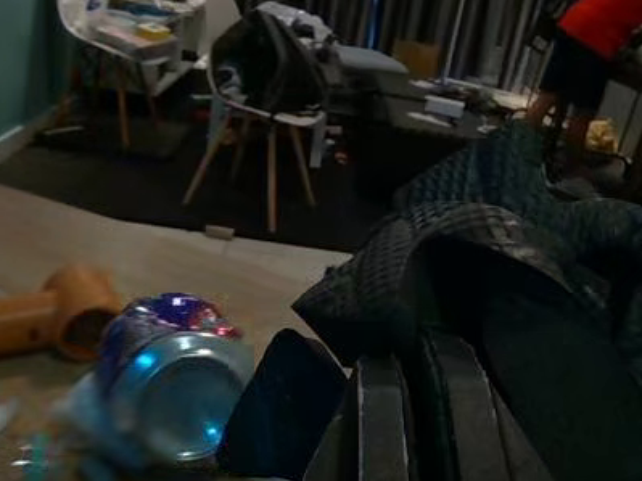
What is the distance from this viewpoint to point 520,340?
11.4 cm

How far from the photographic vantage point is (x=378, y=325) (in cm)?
10.5

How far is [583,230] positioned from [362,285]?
5.4cm

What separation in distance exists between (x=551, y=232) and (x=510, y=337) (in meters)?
0.03

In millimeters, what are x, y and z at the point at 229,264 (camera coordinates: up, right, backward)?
(-19, -72, -525)

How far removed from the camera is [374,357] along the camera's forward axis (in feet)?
0.32

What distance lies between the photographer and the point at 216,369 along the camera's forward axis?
11.28 inches

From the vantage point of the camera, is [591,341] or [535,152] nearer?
[591,341]

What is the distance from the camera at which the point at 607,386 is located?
113 mm

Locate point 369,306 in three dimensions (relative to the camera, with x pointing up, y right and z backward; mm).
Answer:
(-11, 8, -108)

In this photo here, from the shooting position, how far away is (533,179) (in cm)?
14.8

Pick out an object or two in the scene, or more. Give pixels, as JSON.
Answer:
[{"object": "red shirt", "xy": [615, 18]}]

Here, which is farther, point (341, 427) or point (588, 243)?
point (588, 243)

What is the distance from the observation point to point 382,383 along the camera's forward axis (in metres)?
0.09

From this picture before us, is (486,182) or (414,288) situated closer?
(414,288)

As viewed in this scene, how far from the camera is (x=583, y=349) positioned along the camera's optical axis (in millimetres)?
114

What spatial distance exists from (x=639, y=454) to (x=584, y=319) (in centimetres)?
2.5
